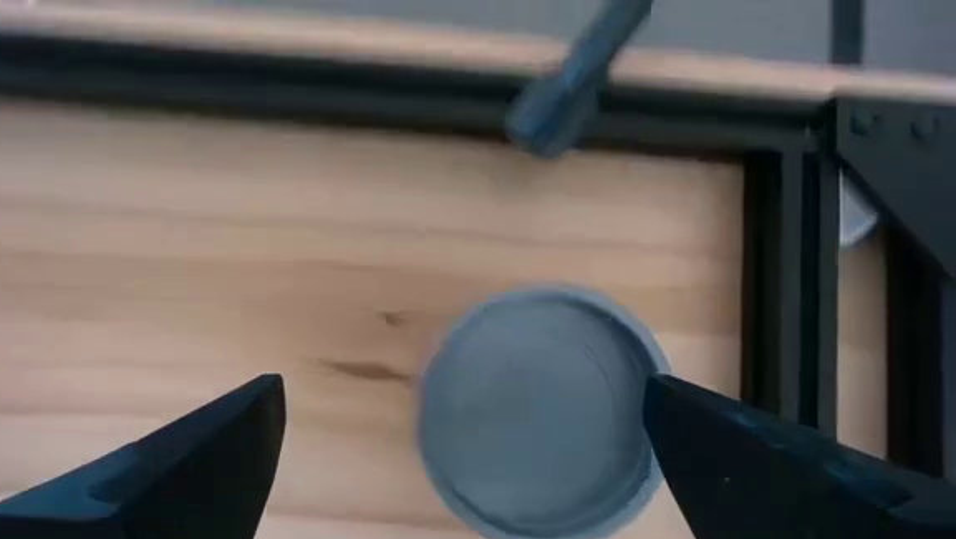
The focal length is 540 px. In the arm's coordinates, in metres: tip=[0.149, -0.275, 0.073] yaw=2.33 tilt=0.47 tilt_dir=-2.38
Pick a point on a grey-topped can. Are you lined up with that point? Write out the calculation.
Grey-topped can: pixel (540, 417)
Spot straight below the gripper: (459, 386)
Offset right in the image ≈ 0.022 m
Offset up in the image ≈ -0.009 m
Image right, in the arm's axes = (cos(yaw), sin(yaw)) = (cos(2.33), sin(2.33)) = (-0.688, 0.725)
Image up, in the arm's axes = (-sin(yaw), cos(yaw)) = (-0.725, -0.688)
Move = offset right * image right + offset up * image up = 0.022 * (-0.688, 0.725) + (-0.009) * (-0.725, -0.688) = (-0.009, 0.022) m
New position = tip + move = (0.149, -0.275) + (-0.009, 0.022) = (0.140, -0.253) m
Length of the move = sqrt((-0.009)^2 + 0.022^2) = 0.024 m
Lined up (within 0.02 m)? 0.024 >= 0.02, so no
